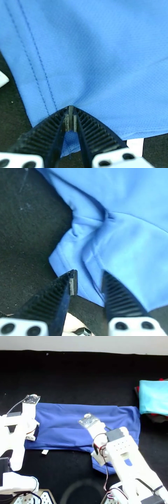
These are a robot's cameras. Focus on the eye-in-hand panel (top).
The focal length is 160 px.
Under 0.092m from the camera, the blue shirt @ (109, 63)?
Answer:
No
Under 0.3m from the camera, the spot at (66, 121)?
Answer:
Yes
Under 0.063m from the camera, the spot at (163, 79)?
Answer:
No
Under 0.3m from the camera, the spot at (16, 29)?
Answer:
Yes
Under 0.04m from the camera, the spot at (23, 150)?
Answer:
No
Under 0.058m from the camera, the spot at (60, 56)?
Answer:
No
